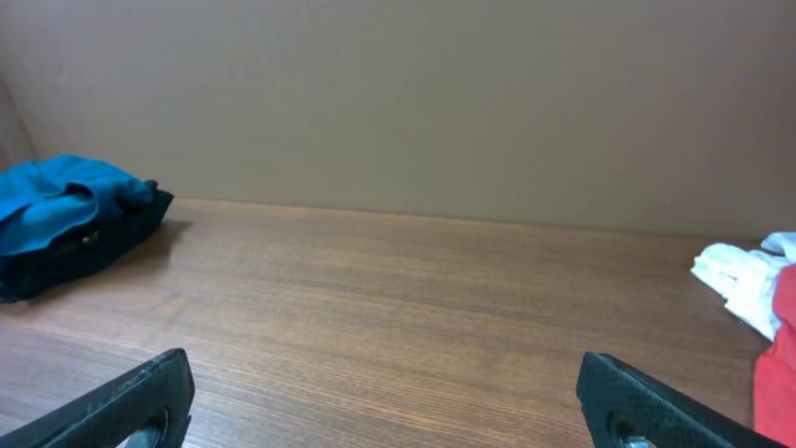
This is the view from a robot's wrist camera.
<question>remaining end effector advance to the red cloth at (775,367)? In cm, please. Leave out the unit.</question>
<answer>18.1</answer>
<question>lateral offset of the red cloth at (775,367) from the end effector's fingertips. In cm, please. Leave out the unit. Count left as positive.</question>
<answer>-31.3</answer>
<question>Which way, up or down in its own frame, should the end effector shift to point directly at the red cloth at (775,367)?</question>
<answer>down</answer>
